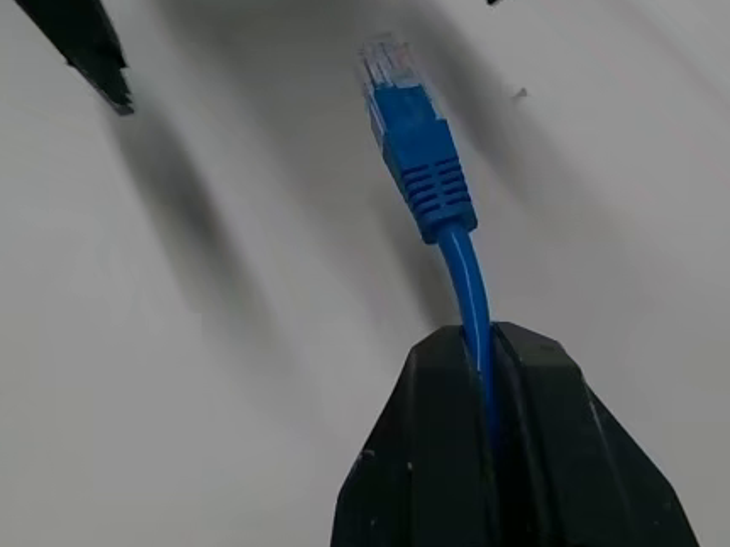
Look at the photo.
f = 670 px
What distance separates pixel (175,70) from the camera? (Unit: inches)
7.4

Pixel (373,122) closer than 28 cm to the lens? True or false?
true

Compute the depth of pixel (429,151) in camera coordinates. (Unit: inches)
4.5

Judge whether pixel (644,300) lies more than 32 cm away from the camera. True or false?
false

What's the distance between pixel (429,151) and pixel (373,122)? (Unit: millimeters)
15

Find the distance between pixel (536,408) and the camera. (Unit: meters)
0.071

